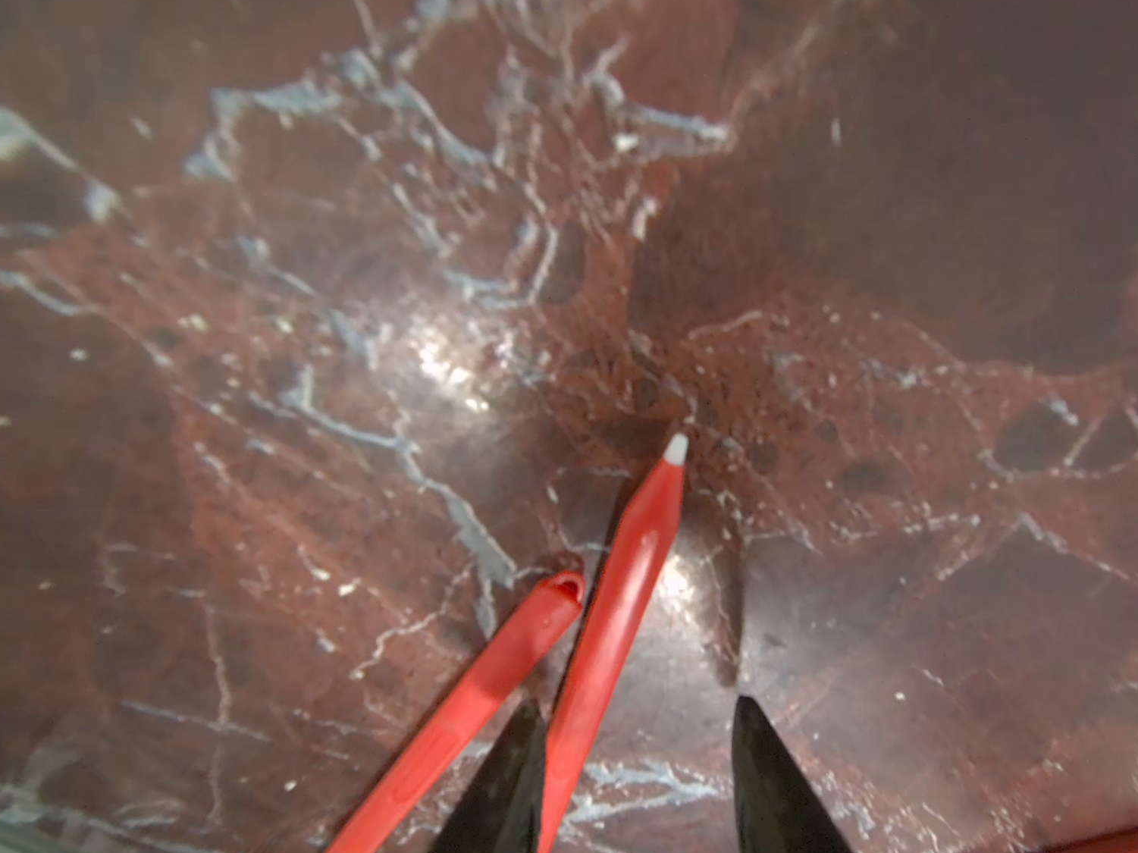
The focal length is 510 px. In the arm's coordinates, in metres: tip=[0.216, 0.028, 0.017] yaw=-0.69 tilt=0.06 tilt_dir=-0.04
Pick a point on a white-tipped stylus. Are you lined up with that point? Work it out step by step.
White-tipped stylus: pixel (618, 592)
Spot straight below the gripper: (634, 689)
Offset right in the image ≈ -0.002 m
Offset up in the image ≈ 0.027 m
Image right, in the arm's axes = (cos(yaw), sin(yaw)) = (cos(-0.69), sin(-0.69)) = (0.771, -0.637)
Image up, in the arm's axes = (-sin(yaw), cos(yaw)) = (0.637, 0.771)
Move = offset right × image right + offset up × image up = -0.002 × (0.771, -0.637) + 0.027 × (0.637, 0.771) = (0.016, 0.022) m
Goal = tip + move = (0.216, 0.028) + (0.016, 0.022) = (0.232, 0.050) m
Length of the move = √(0.016² + 0.022²) = 0.027 m
Lined up (within 0.02 m)? 0.027 ≥ 0.02, so no
